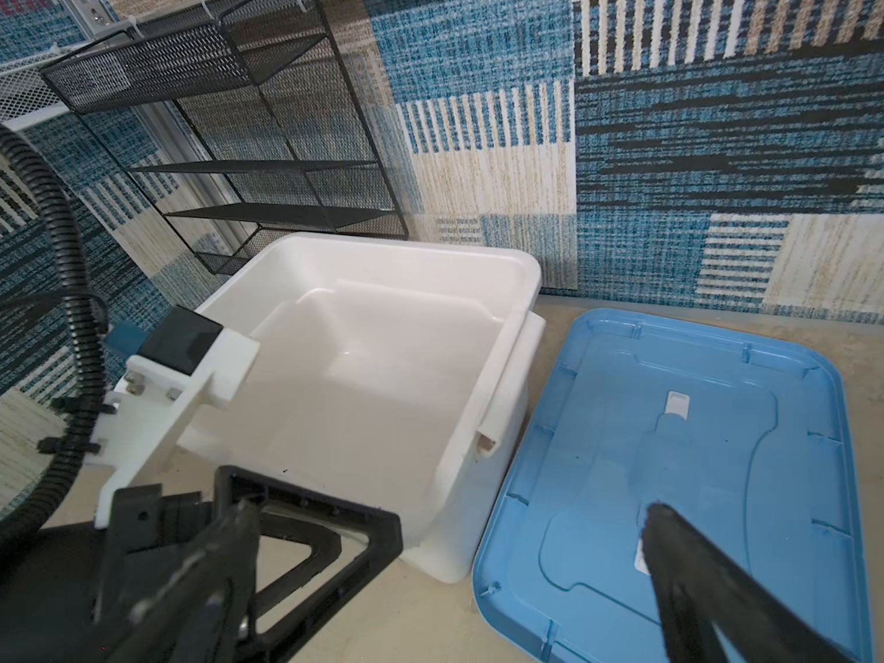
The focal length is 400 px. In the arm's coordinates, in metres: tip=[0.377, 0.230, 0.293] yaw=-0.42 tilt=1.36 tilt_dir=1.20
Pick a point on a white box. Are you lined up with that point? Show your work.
White box: pixel (503, 337)
Where the gripper would land if lowered straight down: below the image
Gap right in the image ≈ 0.017 m
Gap up in the image ≈ 0.159 m
Image right, in the arm's axes = (cos(yaw), sin(yaw)) = (cos(-0.42), sin(-0.42)) = (0.913, -0.408)
Image up, in the arm's axes = (-sin(yaw), cos(yaw)) = (0.408, 0.913)
Move = gap right × image right + gap up × image up = 0.017 × (0.913, -0.408) + 0.159 × (0.408, 0.913) = (0.080, 0.138) m
Target = tip + move = (0.377, 0.230) + (0.080, 0.138) = (0.457, 0.368) m
Length of the move = √(0.080² + 0.138²) = 0.160 m
Lined up (within 0.02 m)? 0.160 ≥ 0.02, so no
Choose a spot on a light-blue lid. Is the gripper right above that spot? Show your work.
Light-blue lid: pixel (686, 447)
Where the gripper would land if lowered straight down: below the image
Gap right in the image ≈ 0.160 m
Gap up in the image ≈ 0.160 m
Image right, in the arm's axes = (cos(yaw), sin(yaw)) = (cos(-0.42), sin(-0.42)) = (0.913, -0.408)
Image up, in the arm's axes = (-sin(yaw), cos(yaw)) = (0.408, 0.913)
Move = gap right × image right + gap up × image up = 0.160 × (0.913, -0.408) + 0.160 × (0.408, 0.913) = (0.211, 0.081) m
Target = tip + move = (0.377, 0.230) + (0.211, 0.081) = (0.588, 0.311) m
Length of the move = √(0.211² + 0.081²) = 0.226 m
Lined up (within 0.02 m)? 0.226 ≥ 0.02, so no
